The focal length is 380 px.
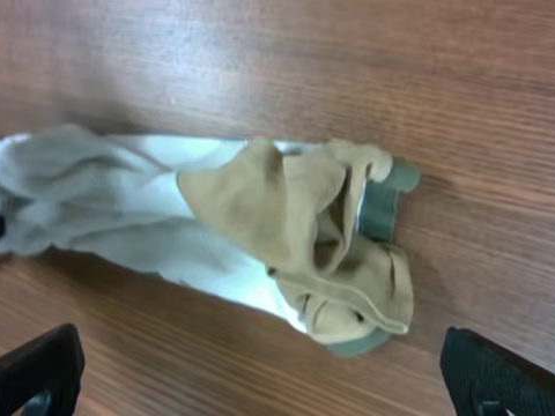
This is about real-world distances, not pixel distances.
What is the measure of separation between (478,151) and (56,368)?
7.11 inches

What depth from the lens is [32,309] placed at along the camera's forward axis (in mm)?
294

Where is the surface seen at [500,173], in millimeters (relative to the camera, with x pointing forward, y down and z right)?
(173, -16, 102)

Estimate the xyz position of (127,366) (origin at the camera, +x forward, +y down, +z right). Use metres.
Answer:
(0.269, 0.115, -0.109)

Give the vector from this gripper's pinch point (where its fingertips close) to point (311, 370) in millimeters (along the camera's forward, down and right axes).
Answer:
(126, 61, 22)

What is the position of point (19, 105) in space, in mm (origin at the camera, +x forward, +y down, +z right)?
(266, -74, -187)

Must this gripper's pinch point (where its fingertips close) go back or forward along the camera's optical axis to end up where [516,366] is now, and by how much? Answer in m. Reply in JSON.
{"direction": "back", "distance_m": 0.024}

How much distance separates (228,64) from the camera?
0.21 meters

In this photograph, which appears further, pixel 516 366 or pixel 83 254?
pixel 83 254

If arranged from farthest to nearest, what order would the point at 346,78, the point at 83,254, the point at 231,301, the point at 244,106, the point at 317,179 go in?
the point at 83,254 → the point at 231,301 → the point at 244,106 → the point at 346,78 → the point at 317,179

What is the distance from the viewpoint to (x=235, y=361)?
0.778 ft

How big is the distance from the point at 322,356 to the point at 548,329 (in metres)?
0.11

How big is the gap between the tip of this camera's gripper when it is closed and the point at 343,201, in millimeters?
86

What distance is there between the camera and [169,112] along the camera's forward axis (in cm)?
22.5

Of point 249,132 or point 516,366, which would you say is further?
point 249,132

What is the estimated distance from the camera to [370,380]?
209 millimetres

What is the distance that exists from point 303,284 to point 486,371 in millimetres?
101

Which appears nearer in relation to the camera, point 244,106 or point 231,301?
point 244,106

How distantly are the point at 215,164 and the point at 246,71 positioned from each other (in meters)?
0.06

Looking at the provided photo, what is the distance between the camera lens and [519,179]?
0.561 feet

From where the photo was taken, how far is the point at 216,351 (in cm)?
24.1

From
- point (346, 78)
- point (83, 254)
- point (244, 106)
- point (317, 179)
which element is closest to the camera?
point (317, 179)

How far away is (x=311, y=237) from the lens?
16.0 centimetres

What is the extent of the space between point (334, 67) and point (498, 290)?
0.14m

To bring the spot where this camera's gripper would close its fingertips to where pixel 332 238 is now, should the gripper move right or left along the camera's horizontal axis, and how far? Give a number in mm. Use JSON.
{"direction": "right", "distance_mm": 26}

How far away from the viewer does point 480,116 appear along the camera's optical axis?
17.2 cm

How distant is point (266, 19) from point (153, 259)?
15.6cm
